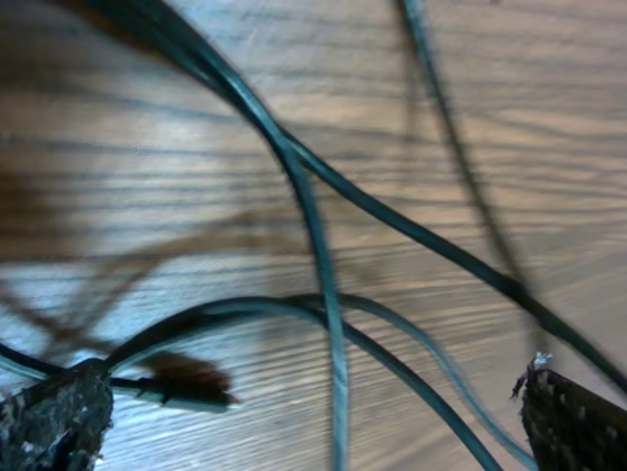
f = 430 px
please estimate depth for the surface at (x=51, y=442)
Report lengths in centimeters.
~7.7 centimeters
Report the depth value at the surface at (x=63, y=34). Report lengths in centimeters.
~9.4 centimeters
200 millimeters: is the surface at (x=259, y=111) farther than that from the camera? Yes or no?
no
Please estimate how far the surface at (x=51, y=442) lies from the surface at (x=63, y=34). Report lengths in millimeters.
~84 millimeters
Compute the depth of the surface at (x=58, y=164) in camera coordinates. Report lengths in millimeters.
~103 millimeters
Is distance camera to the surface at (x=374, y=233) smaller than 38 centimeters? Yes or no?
yes
